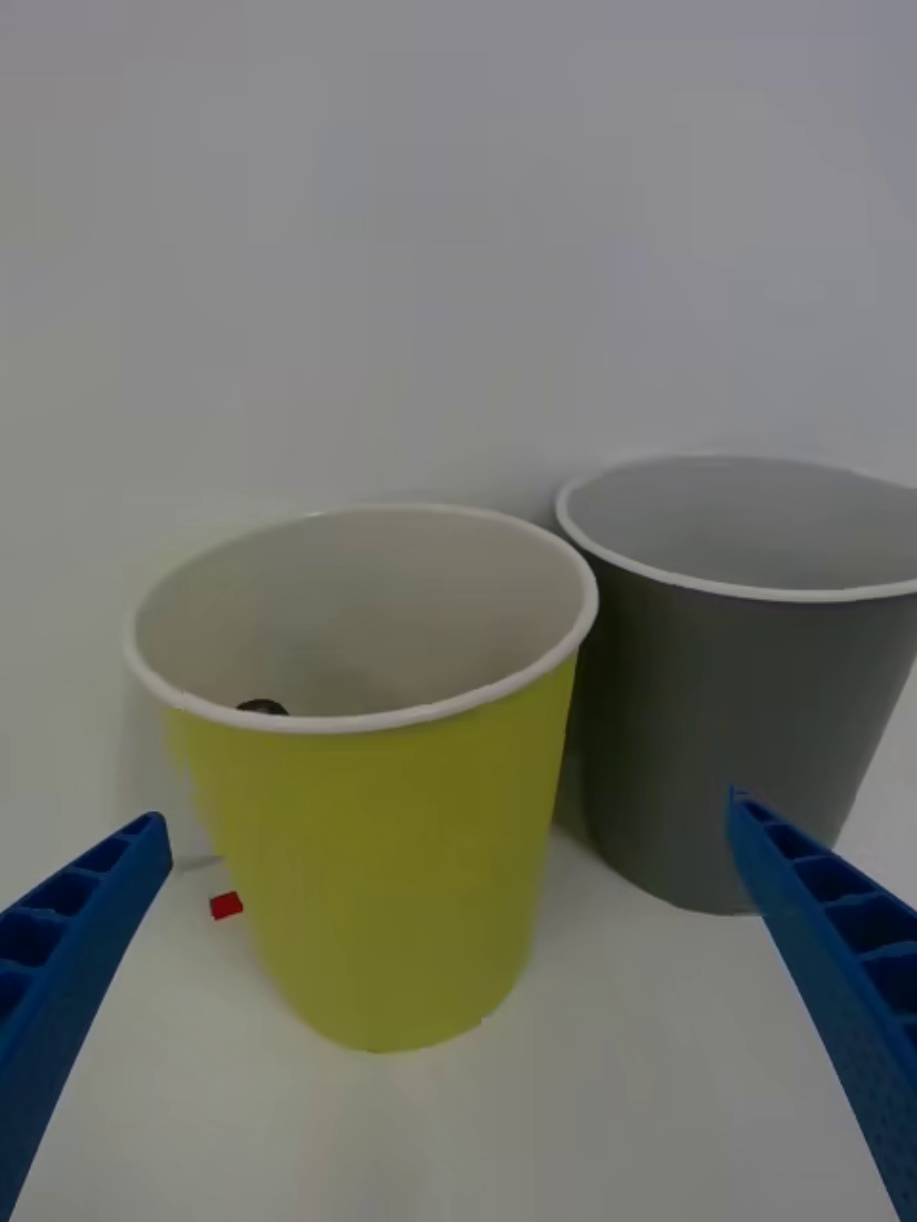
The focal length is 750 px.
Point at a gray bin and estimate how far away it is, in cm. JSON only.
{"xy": [778, 631], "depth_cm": 32.8}
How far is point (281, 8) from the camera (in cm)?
33.7
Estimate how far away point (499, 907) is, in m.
0.353
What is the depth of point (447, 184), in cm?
38.2
